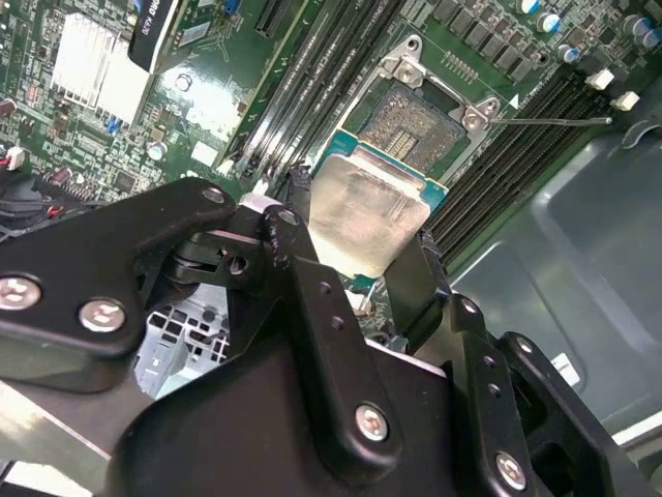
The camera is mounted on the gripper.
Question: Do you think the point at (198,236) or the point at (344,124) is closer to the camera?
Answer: The point at (198,236) is the nearer one.

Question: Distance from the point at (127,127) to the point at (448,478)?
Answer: I'd say 0.244 m.

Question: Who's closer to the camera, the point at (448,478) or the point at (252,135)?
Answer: The point at (448,478), by the look of it.

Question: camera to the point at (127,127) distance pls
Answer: The point at (127,127) sits about 0.238 m away.

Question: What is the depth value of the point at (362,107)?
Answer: I'd estimate 0.226 m.

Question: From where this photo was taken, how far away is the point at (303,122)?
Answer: About 0.232 m from the camera.

